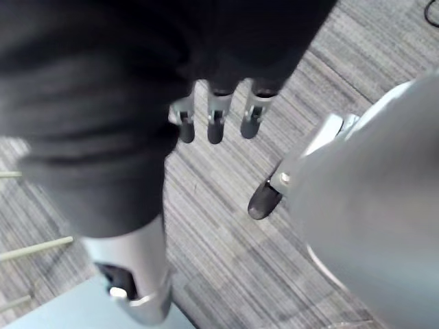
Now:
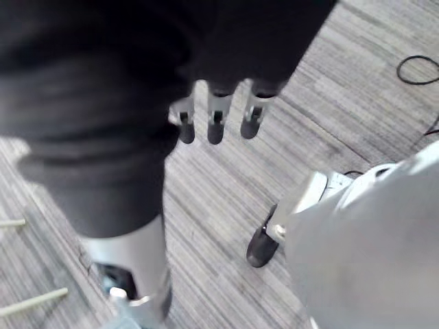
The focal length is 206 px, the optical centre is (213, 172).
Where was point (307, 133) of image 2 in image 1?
[321, 80]
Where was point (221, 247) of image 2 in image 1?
[224, 200]
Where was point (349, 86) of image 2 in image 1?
[372, 27]
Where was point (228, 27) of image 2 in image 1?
on the gripper
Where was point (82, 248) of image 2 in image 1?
hidden
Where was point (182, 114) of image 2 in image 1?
on the gripper
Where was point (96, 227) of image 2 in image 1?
on the gripper
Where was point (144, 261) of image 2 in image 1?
on the gripper
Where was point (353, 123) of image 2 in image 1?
[372, 69]
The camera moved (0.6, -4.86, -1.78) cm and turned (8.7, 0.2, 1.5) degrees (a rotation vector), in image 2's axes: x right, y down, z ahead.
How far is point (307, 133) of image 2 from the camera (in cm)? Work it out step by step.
In image 1: (321, 80)
Lens distortion: small
Corrected for the turn = (321, 80) rotated by (-8.7, -0.2, -1.5) degrees = (312, 113)
Shift in y = 113 − 133 = -20 px
Pixels from centre = 113 − 172 = -59 px
Depth = (focal length × move down − pixels from centre × move ahead) ÷ shift = (206 × (-4.86) − (-59) × (-1.78)) ÷ (-20) = (-1001.16 − 105.02) ÷ (-20) = -1106.18 ÷ (-20) = 55.3 cm
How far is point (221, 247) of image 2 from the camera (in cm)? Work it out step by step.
In image 1: (224, 200)
Lens distortion: small
Corrected for the turn = (224, 200) rotated by (-8.7, -0.2, -1.5) degrees = (225, 232)
Shift in y = 232 − 247 = -15 px
Pixels from centre = 232 − 172 = 60 px
Depth = (focal length × move down − pixels from centre × move ahead) ÷ shift = (206 × (-4.86) − 60 × (-1.78)) ÷ (-15) = (-1001.16 − (-106.8)) ÷ (-15) = -894.36 ÷ (-15) = 59.6 cm
